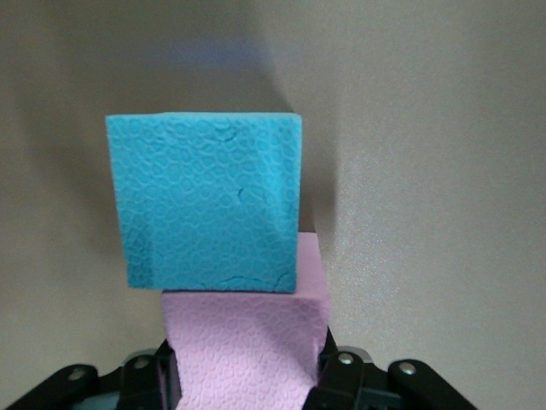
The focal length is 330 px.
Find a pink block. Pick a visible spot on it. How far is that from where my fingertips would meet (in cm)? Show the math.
Where the fingertips would meet: pixel (253, 326), depth ~ 16.4 cm
Pink block: pixel (243, 350), depth ~ 11.5 cm
Forward = object depth - fingertip depth = 11.5 - 16.4 = -4.9 cm
Right of the fingertips ~ 0.0 cm
Down from the fingertips ~ -0.9 cm
Straight-line distance = sqrt(forward**2 + right**2 + down**2) = sqrt((-4.9)**2 + 0.0**2 + (-0.9)**2) = 5.0 cm
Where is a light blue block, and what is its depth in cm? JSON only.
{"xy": [205, 205], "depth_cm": 10.7}
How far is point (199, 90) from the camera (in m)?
0.16
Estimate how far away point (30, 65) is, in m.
0.15
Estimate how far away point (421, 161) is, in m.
0.16
